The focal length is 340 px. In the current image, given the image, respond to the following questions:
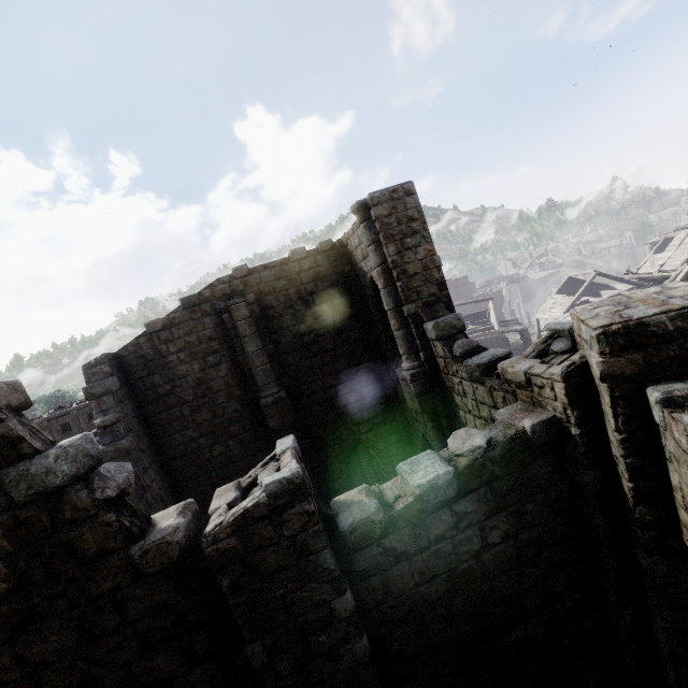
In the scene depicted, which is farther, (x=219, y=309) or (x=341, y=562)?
(x=219, y=309)

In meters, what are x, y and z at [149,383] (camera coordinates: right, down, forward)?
(-7.15, 1.45, 12.67)

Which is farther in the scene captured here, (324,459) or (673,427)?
(324,459)

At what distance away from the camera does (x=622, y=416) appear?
13.5 feet

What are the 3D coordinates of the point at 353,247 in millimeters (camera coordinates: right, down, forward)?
(333, -3503, 12523)

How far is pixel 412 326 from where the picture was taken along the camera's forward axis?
30.5ft

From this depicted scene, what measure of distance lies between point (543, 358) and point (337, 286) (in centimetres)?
924

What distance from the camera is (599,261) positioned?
2820 inches

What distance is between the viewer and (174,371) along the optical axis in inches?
505

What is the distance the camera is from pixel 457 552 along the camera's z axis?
5000mm

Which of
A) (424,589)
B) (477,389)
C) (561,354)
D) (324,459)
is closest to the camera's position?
(424,589)

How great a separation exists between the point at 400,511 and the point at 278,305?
395 inches

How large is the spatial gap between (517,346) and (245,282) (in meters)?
37.6

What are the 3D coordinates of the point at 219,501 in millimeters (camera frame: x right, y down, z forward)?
(-1702, 2159, 4715)

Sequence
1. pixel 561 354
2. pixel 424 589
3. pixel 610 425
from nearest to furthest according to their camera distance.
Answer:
pixel 610 425 < pixel 424 589 < pixel 561 354

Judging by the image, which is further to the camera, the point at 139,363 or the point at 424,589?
the point at 139,363

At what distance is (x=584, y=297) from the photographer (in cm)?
3881

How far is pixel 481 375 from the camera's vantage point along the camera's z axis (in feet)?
23.7

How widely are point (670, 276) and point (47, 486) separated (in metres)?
41.1

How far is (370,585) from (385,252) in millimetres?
7277

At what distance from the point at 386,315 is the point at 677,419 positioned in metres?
9.70

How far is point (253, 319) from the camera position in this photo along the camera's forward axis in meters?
12.9

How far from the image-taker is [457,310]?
59.2 metres
